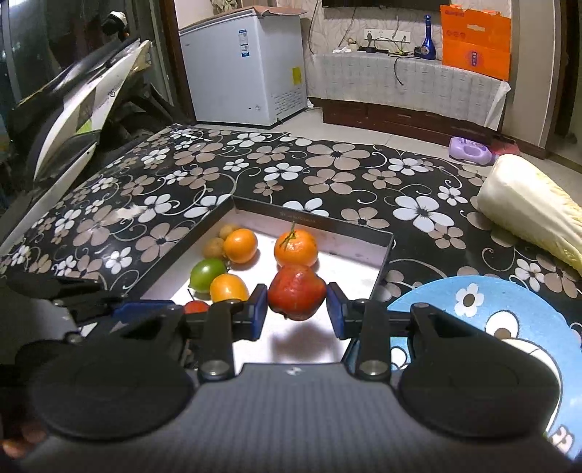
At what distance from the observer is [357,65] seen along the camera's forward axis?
142.4cm

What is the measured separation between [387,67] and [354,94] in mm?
304

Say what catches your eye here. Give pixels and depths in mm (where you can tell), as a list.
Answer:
- freezer (243, 62): 1566 mm
- tray (385, 250)
- napa cabbage (530, 207)
- blue cartoon plate (483, 320): 170 mm

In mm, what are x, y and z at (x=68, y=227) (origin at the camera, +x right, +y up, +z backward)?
(-404, -7, -354)

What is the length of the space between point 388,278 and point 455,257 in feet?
0.27

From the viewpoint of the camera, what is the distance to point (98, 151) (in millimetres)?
898

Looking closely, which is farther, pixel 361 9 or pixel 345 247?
pixel 361 9

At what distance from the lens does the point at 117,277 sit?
0.855 feet

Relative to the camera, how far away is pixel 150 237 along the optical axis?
0.31 metres

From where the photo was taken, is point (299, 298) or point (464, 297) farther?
point (464, 297)

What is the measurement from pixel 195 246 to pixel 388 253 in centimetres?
17.8

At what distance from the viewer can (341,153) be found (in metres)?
0.43

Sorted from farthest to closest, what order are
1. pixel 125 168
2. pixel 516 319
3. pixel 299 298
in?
pixel 125 168 > pixel 516 319 > pixel 299 298

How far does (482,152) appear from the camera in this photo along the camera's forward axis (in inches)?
47.55

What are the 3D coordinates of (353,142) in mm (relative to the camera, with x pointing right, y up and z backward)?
(346, 491, -1550)

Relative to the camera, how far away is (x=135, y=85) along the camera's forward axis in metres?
0.99

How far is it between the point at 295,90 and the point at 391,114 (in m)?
0.81

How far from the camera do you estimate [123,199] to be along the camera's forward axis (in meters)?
0.40
